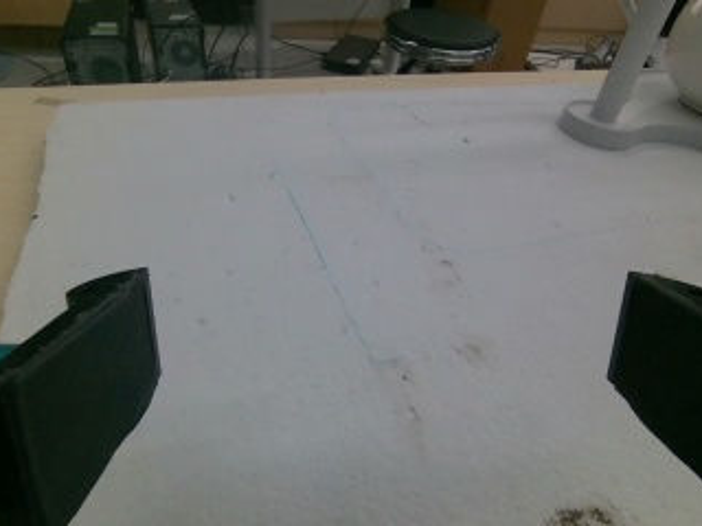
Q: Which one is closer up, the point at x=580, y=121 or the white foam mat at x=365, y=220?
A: The closer one is the white foam mat at x=365, y=220.
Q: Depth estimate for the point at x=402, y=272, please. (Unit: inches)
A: Looks like 9.2 in.
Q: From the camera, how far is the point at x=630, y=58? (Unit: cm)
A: Roughly 34.7 cm.
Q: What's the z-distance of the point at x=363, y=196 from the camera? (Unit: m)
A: 0.280 m.
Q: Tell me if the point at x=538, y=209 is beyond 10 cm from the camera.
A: yes
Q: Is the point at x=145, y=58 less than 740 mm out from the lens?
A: no
